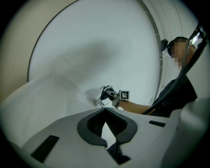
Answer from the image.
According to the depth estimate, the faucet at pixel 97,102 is 0.503 m from the camera.
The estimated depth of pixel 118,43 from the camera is 0.408 m.
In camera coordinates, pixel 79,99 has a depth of 0.392 m.
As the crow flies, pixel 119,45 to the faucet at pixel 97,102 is 0.636 m.
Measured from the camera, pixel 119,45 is 0.418 m away.
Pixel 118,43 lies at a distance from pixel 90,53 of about 0.303 m.
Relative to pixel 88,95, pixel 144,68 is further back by 0.227 m.
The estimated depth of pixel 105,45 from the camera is 0.377 m.
